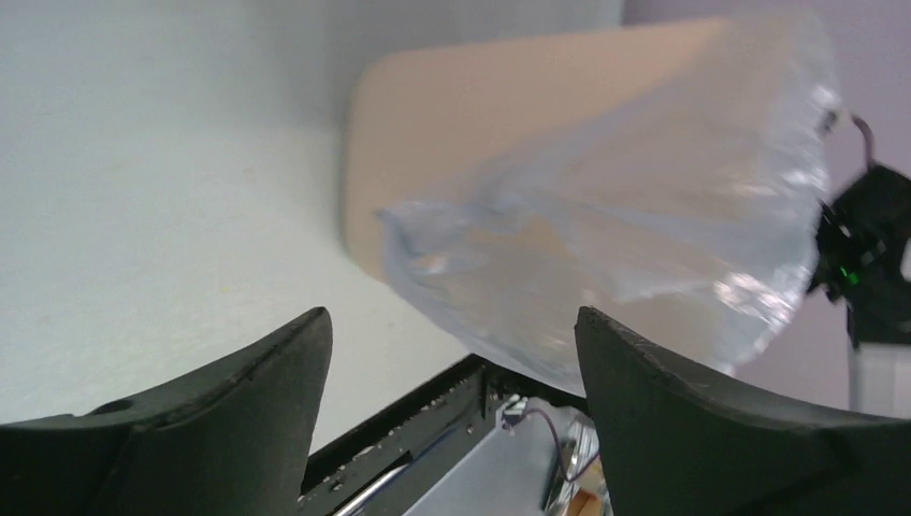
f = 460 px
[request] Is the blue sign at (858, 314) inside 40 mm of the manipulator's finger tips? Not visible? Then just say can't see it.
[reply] can't see it
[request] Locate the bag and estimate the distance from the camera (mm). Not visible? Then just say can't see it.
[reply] (634, 226), 181 mm
